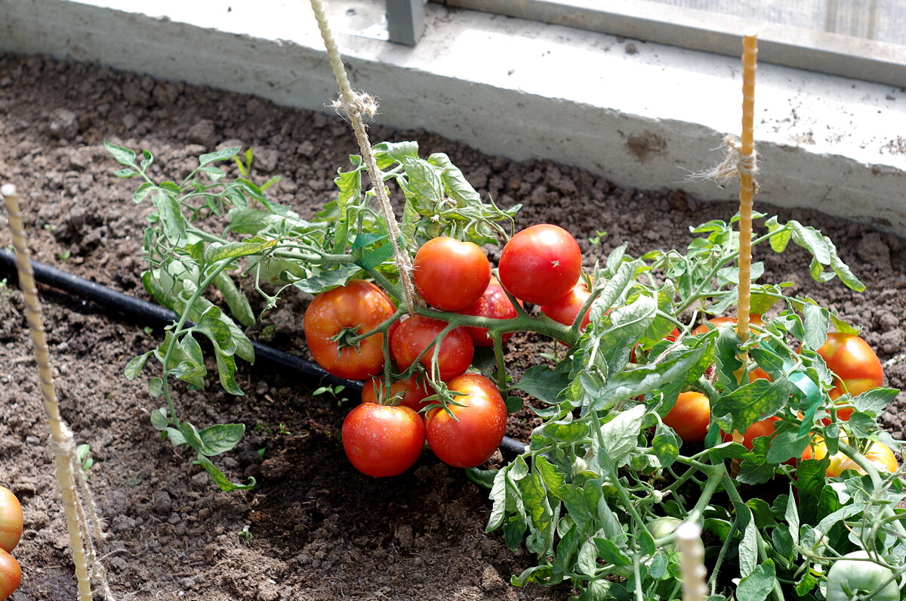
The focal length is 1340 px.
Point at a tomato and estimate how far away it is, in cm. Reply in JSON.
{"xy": [353, 320], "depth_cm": 110.5}
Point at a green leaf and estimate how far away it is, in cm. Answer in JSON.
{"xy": [753, 402], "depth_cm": 95.9}
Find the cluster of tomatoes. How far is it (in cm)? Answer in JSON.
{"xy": [429, 360], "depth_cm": 109.0}
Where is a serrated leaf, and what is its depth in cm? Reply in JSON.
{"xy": [221, 478], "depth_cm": 108.3}
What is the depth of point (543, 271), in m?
1.06
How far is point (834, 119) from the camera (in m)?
1.31
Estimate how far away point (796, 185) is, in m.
1.30
